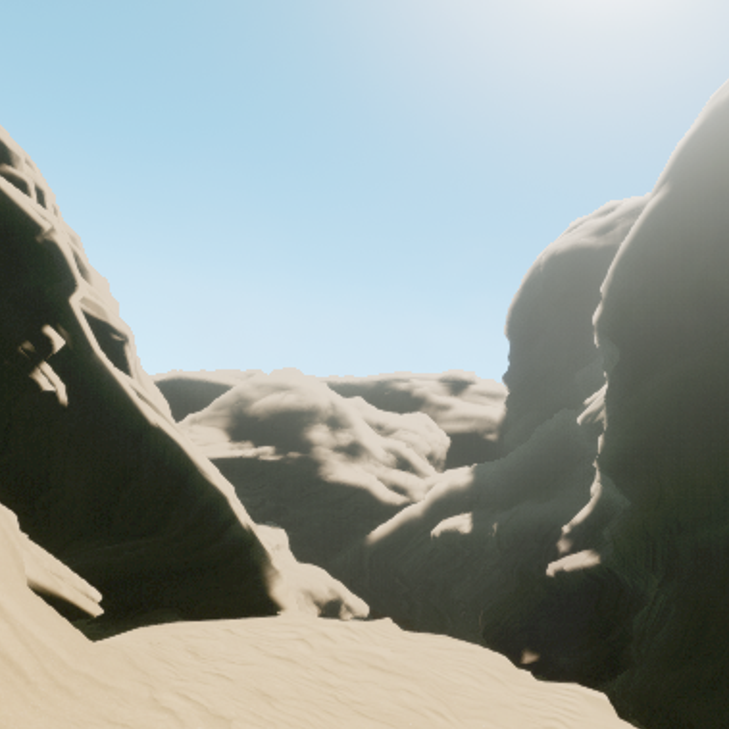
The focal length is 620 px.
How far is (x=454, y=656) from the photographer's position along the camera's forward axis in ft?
34.0

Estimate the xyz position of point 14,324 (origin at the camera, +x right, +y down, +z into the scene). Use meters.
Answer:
(-7.30, -0.75, 12.70)

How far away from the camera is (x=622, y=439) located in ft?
106

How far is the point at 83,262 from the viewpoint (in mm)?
20615

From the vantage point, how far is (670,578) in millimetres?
27559

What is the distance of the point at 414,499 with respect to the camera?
7690 cm

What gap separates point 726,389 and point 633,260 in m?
9.00

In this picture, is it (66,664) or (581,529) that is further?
(581,529)

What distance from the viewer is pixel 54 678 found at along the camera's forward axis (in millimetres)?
5629

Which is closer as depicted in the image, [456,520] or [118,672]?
[118,672]

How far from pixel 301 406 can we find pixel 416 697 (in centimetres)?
6380

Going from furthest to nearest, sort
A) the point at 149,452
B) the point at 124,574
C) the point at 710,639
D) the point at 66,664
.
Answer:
the point at 710,639
the point at 124,574
the point at 149,452
the point at 66,664

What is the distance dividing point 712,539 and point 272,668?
23.9m

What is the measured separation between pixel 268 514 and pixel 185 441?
56400 millimetres

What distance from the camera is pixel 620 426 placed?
3439 cm

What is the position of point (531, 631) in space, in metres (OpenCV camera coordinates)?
(11.25, 18.28, 40.09)

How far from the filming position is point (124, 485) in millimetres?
15969

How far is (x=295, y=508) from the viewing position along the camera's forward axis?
71190 mm

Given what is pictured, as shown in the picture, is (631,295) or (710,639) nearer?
(710,639)

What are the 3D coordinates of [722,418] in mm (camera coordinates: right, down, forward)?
(15307, 2543, 27000)

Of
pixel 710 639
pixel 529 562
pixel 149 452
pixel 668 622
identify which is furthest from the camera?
pixel 529 562

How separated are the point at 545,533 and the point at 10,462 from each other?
135 feet

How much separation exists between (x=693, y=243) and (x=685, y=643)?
1819cm
